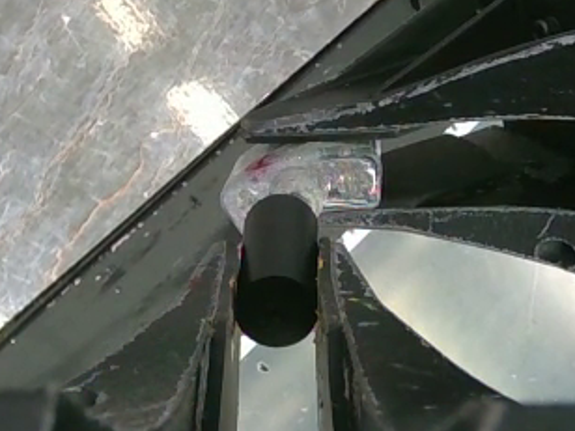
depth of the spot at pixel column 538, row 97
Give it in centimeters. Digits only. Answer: 15.5
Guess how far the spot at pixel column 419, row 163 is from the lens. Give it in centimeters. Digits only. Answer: 20.0
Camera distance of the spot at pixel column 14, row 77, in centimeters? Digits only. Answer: 44.9
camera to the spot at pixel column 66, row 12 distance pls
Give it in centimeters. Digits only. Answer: 45.4
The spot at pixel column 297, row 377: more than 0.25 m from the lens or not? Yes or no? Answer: yes
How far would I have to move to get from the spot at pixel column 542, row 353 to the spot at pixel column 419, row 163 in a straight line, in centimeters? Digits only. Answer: 52.2
